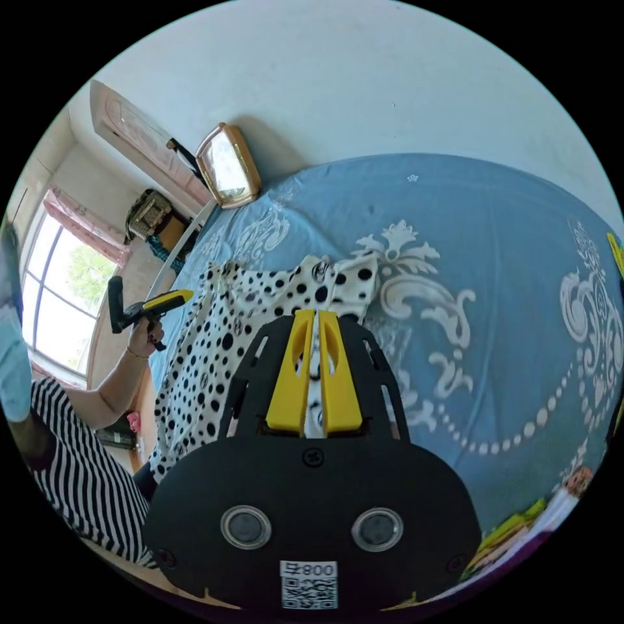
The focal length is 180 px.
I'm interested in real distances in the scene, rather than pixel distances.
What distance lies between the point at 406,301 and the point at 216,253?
0.695m

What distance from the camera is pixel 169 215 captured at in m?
1.613

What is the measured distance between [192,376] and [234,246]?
43.1 cm

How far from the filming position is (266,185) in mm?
653

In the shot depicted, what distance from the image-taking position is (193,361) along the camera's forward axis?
427mm

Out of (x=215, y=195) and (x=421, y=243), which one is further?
(x=215, y=195)

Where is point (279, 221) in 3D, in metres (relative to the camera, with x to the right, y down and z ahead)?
(-0.100, -0.269, 0.468)

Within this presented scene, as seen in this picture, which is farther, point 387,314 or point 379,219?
point 379,219

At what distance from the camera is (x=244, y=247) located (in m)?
0.519

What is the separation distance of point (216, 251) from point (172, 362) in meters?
0.449

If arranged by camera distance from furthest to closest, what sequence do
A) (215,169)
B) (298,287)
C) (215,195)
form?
(215,195) > (215,169) > (298,287)

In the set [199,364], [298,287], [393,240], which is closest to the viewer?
[393,240]

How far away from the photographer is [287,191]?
52.7 centimetres

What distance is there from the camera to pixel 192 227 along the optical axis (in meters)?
0.798

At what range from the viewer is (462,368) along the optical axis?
161 mm

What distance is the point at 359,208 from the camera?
32.8 centimetres

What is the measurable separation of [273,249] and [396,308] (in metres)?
0.325

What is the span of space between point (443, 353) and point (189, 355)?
23.00 inches

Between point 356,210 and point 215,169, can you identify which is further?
point 215,169

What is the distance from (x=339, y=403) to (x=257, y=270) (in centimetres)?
41.9

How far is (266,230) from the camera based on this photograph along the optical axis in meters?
0.487

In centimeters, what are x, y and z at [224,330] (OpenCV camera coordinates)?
(-21.2, 3.0, 39.5)

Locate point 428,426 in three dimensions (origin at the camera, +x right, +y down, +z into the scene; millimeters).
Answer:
(125, 120, 156)
